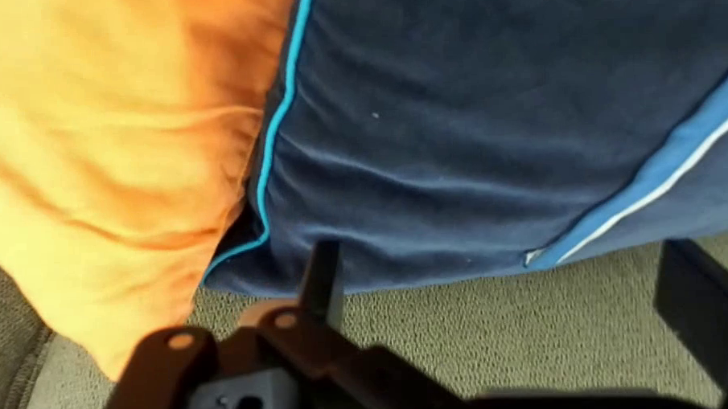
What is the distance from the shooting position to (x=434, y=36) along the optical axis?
0.159m

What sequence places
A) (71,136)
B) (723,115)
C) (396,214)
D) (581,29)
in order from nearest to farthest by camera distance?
(581,29), (723,115), (396,214), (71,136)

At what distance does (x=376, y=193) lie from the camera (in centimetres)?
20.6

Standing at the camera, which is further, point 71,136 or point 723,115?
point 71,136

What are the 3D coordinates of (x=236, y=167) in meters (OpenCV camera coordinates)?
(-0.054, -0.016, 0.254)

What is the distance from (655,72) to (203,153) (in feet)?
0.554

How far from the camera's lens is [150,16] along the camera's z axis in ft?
0.714

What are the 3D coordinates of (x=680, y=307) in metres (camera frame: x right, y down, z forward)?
(0.080, 0.026, 0.146)

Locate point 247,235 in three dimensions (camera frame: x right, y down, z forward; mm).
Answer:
(-52, 14, 267)

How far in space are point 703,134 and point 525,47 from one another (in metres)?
0.070

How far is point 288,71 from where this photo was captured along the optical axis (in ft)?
0.642

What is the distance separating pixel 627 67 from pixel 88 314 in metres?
0.238

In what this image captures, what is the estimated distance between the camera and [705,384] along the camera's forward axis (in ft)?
1.144

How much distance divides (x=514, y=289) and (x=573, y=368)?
0.063 meters

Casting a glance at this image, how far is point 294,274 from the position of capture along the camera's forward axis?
0.259 m

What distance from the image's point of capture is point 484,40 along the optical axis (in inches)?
6.13

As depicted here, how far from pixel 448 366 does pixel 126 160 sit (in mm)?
217

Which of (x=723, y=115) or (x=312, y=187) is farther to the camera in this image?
(x=312, y=187)

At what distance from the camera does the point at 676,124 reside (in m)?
0.175

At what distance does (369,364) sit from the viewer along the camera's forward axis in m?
0.094

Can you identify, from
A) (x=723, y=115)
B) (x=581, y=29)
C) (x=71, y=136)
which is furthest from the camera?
(x=71, y=136)

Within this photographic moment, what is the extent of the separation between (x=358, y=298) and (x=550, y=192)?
0.217m

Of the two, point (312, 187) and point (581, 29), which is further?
point (312, 187)
